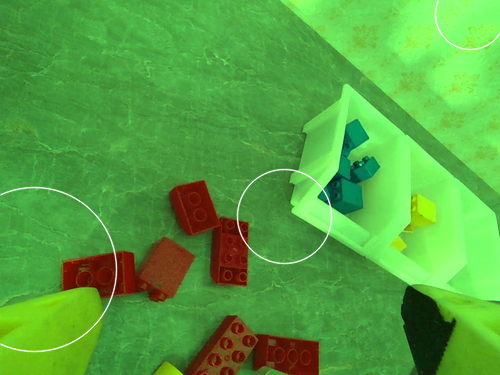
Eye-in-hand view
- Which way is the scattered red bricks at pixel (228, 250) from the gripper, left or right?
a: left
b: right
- a: left
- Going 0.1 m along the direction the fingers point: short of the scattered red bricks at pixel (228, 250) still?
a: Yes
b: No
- a: Yes
